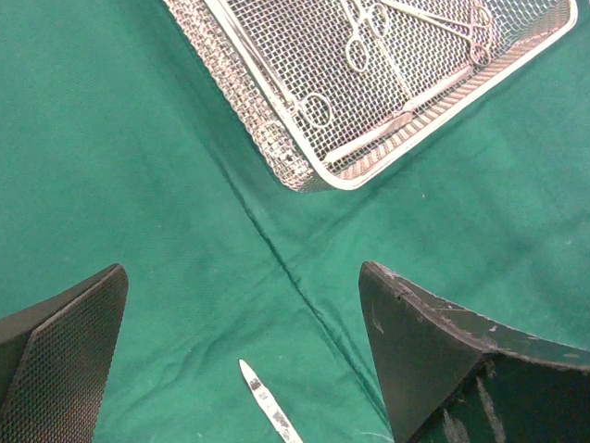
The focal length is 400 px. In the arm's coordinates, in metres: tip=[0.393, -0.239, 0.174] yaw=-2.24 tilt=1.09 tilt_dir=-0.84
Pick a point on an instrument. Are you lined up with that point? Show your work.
Instrument: pixel (264, 398)
Where the gripper would land if lowered vertically: (177, 284)
Offset right in the picture ≈ 0.069 m
Offset up in the picture ≈ -0.084 m
Picture right, in the arm's axes = (cos(yaw), sin(yaw)) = (cos(-2.24), sin(-2.24)) = (-0.620, -0.784)
Picture up, in the arm's axes = (-sin(yaw), cos(yaw)) = (0.784, -0.620)
Move = offset right × picture right + offset up × picture up = 0.069 × (-0.620, -0.784) + (-0.084) × (0.784, -0.620) = (-0.109, -0.002) m
Target = tip + move = (0.393, -0.239) + (-0.109, -0.002) = (0.284, -0.241) m
Distance to move = √((-0.109)² + (-0.002)²) = 0.109 m
Lined up (within 0.02 m)? 0.109 ≥ 0.02, so no
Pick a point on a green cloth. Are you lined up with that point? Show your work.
Green cloth: pixel (52, 158)
Where the gripper would land if lowered vertically: (177, 284)
Offset right in the picture ≈ -0.090 m
Offset up in the picture ≈ 0.085 m
Picture right, in the arm's axes = (cos(yaw), sin(yaw)) = (cos(-2.24), sin(-2.24)) = (-0.620, -0.784)
Picture up, in the arm's axes = (-sin(yaw), cos(yaw)) = (0.784, -0.620)
Move = offset right × picture right + offset up × picture up = -0.090 × (-0.620, -0.784) + 0.085 × (0.784, -0.620) = (0.122, 0.018) m
Target = tip + move = (0.393, -0.239) + (0.122, 0.018) = (0.515, -0.221) m
Distance to move = √(0.122² + 0.018²) = 0.123 m
Lined up (within 0.02 m)? 0.123 ≥ 0.02, so no
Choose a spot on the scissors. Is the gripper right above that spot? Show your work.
Scissors: pixel (480, 21)
Where the gripper would land if lowered vertically: (177, 284)
Offset right in the picture ≈ 0.313 m
Offset up in the picture ≈ 0.283 m
Picture right, in the arm's axes = (cos(yaw), sin(yaw)) = (cos(-2.24), sin(-2.24)) = (-0.620, -0.784)
Picture up, in the arm's axes = (-sin(yaw), cos(yaw)) = (0.784, -0.620)
Move = offset right × picture right + offset up × picture up = 0.313 × (-0.620, -0.784) + 0.283 × (0.784, -0.620) = (0.028, -0.421) m
Target = tip + move = (0.393, -0.239) + (0.028, -0.421) = (0.421, -0.660) m
Distance to move = √(0.028² + (-0.421)²) = 0.422 m
Lined up (within 0.02 m)? 0.422 ≥ 0.02, so no
